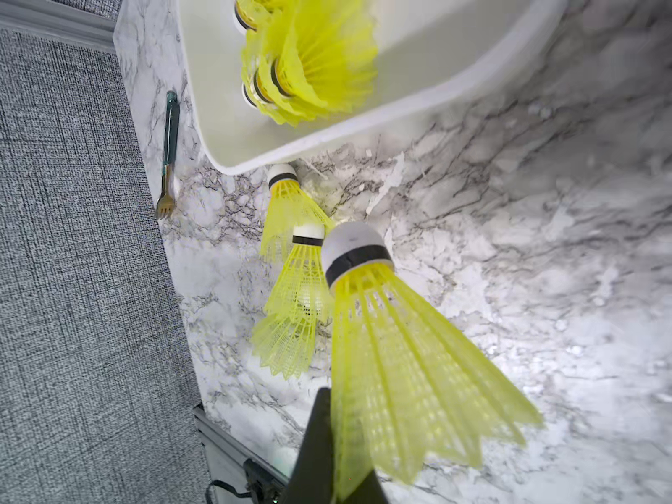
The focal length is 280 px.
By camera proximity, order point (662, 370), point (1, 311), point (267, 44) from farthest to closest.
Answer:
point (1, 311)
point (267, 44)
point (662, 370)

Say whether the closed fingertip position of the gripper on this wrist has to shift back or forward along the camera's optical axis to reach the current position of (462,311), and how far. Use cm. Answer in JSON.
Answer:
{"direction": "forward", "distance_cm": 8.6}

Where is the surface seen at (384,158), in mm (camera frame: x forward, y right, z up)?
(197, 34, 61)

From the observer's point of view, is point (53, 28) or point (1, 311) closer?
point (1, 311)

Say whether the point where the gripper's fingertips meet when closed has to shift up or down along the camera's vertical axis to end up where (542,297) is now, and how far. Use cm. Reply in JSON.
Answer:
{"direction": "up", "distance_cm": 2.5}

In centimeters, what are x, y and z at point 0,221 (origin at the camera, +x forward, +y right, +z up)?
(43.3, -53.0, 4.4)

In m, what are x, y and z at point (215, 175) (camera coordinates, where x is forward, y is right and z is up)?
(0.357, -0.155, 0.092)

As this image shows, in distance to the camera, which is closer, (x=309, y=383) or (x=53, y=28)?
(x=309, y=383)

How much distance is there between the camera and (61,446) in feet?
1.535

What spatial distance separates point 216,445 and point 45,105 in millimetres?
655

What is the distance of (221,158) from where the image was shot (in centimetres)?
22.2

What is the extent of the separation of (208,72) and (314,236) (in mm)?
156

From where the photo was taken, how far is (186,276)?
48.8 centimetres

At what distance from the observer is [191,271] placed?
47.0cm

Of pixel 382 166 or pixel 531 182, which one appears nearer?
pixel 531 182

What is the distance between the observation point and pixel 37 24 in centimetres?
46.3

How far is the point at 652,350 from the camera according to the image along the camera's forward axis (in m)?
0.130

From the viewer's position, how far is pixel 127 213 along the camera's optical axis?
0.555 metres

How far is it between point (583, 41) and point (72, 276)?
693 millimetres

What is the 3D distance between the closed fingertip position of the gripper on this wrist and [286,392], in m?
0.278

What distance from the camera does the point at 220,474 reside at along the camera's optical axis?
570 millimetres

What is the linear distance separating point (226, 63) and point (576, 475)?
1.175 ft

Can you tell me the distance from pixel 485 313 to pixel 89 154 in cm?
68.5

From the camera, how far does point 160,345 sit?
0.579 meters

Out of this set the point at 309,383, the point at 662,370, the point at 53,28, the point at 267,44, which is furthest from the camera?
the point at 53,28

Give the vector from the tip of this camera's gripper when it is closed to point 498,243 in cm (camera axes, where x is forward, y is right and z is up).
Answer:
(6.5, 9.3, 5.3)

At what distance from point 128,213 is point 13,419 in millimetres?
346
